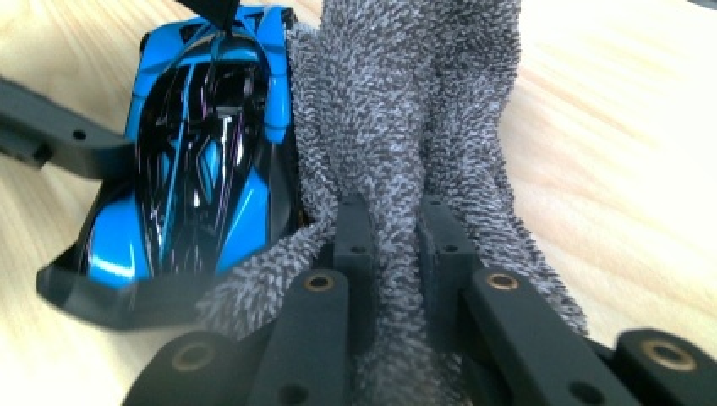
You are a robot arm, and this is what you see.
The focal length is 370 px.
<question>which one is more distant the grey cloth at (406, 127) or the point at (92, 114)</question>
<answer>the point at (92, 114)</answer>
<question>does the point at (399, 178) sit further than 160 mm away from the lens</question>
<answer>no</answer>
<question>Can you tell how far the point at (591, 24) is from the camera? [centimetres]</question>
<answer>around 16.5 cm</answer>
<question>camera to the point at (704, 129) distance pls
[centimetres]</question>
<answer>around 13.4 cm</answer>
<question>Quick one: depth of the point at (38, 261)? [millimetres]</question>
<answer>around 136 mm</answer>
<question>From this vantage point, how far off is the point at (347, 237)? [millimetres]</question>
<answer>around 70 mm</answer>
